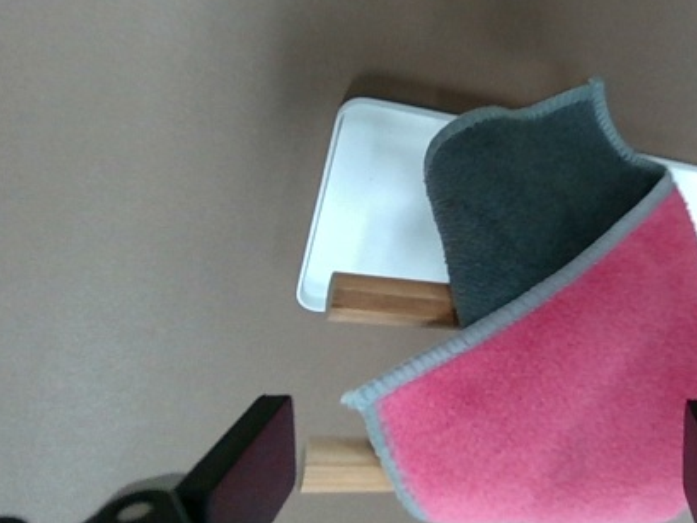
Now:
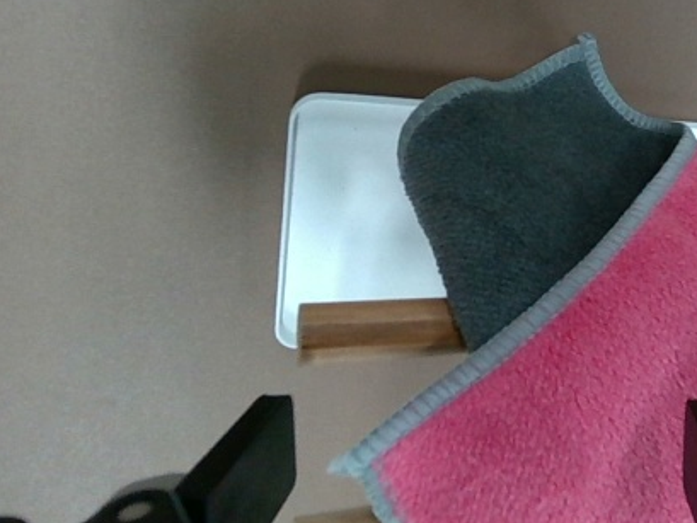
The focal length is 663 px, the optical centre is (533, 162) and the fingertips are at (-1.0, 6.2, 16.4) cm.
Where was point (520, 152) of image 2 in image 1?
[525, 173]
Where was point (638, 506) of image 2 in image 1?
[576, 471]
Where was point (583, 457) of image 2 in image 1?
[538, 424]
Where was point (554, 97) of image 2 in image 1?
[560, 128]
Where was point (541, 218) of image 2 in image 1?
[533, 231]
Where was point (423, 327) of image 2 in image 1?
[428, 304]
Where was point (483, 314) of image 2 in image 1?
[475, 300]
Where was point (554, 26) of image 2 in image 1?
[570, 66]
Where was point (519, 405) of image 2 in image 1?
[493, 375]
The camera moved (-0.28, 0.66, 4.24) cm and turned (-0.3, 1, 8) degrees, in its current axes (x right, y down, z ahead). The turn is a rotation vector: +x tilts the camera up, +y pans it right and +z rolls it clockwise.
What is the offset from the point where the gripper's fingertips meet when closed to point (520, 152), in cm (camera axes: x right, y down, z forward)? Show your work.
In image 1: (525, 173)
Lens distortion: small
Without the rotation = (525, 173) rotated by (0.3, -1, -8) degrees = (515, 171)
Disparity in y = 171 - 152 = 19 px
Pixels from centre = 171 - 162 = 9 px
Depth = (focal length * move down - pixels from centre * move ahead) / disparity = (663 * 0.66 - 9 * 4.24) / 19 = (437.58 - 38.16) / 19 = 399.42 / 19 = 21.0 cm
Right of the camera = (x - centre x) * depth / focal length = (520 - 533) * 21.0 / 663 = -0.4 cm
Down from the camera = (y - centre y) * depth / focal length = (152 - 162) * 21.0 / 663 = -0.3 cm
From the fingertips = (right, down, depth) - fingertips = (-0.4, -0.3, 21.0) - (-1.0, 6.2, 16.4) = (0.6, -6.5, 4.6) cm
Between the fingers? no
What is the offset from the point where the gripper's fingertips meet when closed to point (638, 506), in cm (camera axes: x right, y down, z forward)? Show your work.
In image 1: (576, 471)
Lens distortion: small
Without the rotation = (576, 471) rotated by (0.3, -1, -8) degrees = (606, 458)
Disparity in y = 458 - 506 = -48 px
Pixels from centre = 458 - 162 = 296 px
Depth = (focal length * move down - pixels from centre * move ahead) / disparity = (663 * 0.66 - 296 * 4.24) / (-48) = (437.58 - 1255.04) / (-48) = -817.46 / (-48) = 17.0 cm
Right of the camera = (x - centre x) * depth / focal length = (638 - 533) * 17.0 / 663 = 2.7 cm
Down from the camera = (y - centre y) * depth / focal length = (506 - 162) * 17.0 / 663 = 8.8 cm
From the fingertips = (right, down, depth) - fingertips = (2.7, 8.8, 17.0) - (-1.0, 6.2, 16.4) = (3.7, 2.6, 0.6) cm
Between the fingers? no
